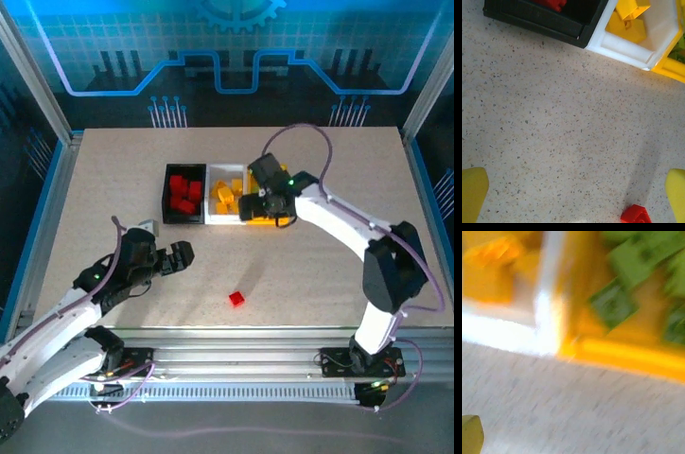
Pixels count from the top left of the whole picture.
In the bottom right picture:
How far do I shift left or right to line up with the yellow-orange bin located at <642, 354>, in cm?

4.0 to the right

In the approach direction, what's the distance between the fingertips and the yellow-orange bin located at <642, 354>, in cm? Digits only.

7.6

